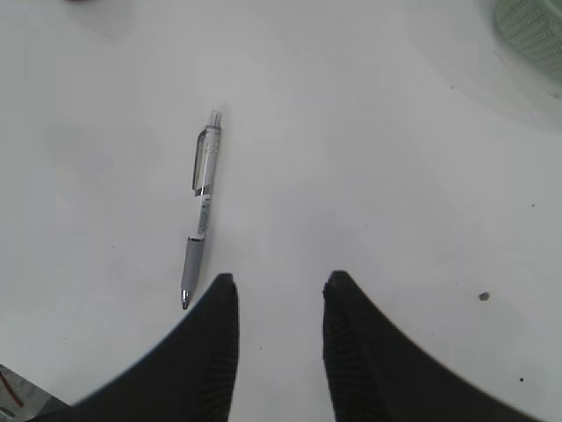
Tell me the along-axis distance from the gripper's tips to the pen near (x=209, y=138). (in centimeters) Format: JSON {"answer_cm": 20.3}
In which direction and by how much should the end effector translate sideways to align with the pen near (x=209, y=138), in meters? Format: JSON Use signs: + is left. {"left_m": 0.046}
